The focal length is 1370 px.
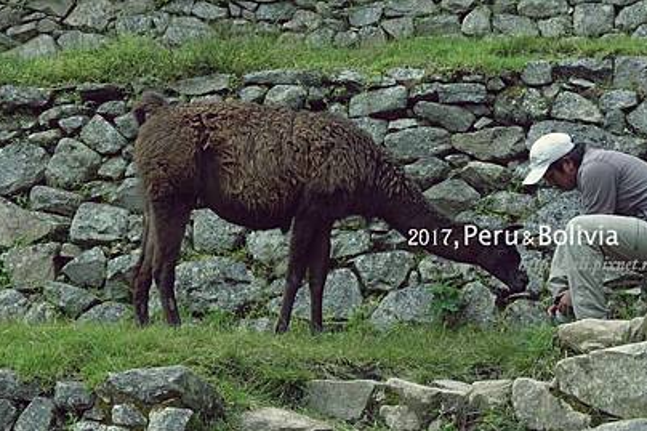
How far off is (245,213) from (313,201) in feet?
1.67

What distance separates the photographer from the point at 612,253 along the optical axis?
8423 mm

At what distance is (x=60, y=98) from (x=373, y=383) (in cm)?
614

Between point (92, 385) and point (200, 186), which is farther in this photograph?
point (200, 186)

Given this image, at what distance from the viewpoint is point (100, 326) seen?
9450mm

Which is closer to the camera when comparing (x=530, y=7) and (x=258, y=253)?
(x=258, y=253)

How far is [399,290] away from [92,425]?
4143 millimetres

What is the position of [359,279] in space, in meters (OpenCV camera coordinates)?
(0.30, 0.54, 11.47)

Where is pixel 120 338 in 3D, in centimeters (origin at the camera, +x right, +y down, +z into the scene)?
(-124, 75, 840)

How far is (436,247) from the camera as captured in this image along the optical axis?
10.2 m

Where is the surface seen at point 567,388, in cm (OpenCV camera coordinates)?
(128, 91, 715)

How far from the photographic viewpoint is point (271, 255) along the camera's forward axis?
1177 centimetres

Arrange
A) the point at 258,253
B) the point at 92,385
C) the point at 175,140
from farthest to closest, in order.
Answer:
the point at 258,253 > the point at 175,140 > the point at 92,385

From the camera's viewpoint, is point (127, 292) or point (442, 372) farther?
point (127, 292)

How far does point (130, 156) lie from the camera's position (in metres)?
12.6

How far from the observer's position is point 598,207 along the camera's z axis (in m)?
8.70

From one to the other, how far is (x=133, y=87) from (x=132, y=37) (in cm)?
145

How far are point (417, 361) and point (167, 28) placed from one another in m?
7.47

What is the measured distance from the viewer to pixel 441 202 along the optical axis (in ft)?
38.6

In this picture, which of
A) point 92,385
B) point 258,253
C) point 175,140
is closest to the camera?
point 92,385

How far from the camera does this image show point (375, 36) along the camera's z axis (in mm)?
14402

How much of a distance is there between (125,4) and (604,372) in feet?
31.8

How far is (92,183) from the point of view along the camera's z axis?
12521 millimetres
